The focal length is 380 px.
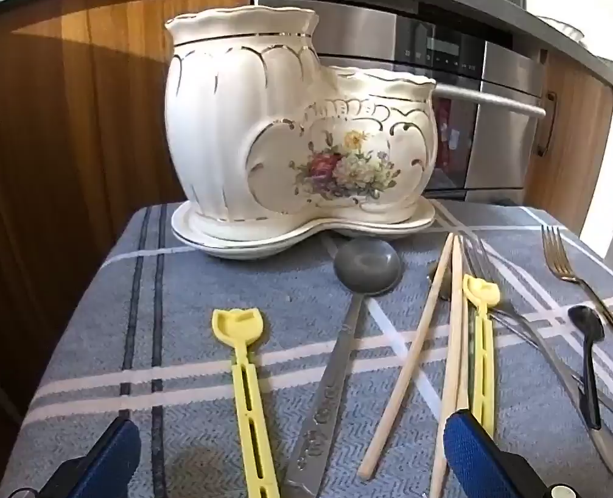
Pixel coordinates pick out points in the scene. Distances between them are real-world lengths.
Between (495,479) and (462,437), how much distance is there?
2.3 cm

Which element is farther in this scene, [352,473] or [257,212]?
[257,212]

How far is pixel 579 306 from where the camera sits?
0.20 meters

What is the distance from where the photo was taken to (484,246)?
0.28 m

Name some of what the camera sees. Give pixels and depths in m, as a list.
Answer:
- yellow clip stick (259,434): 0.123 m
- white floral ceramic utensil holder (292,117): 0.186 m
- black plastic spoon (588,355): 0.163 m
- steel spoon (341,361): 0.163 m

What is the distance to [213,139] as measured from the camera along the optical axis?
182 mm

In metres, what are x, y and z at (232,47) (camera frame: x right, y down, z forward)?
(-0.035, -0.102, 0.165)

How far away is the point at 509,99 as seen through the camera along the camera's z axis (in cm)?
55.5

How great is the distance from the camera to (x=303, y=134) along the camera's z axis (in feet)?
0.64

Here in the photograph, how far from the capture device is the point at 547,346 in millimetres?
177

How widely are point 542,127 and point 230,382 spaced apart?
0.82 metres

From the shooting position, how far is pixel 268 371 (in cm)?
15.9

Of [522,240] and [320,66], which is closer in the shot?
[320,66]

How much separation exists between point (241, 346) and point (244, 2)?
1.328 feet

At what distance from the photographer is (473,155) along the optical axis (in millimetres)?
633

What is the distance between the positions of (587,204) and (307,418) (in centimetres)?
119.1

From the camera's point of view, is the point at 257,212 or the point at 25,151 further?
the point at 25,151

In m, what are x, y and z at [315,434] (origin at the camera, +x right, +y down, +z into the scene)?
(0.004, 0.070, 0.129)
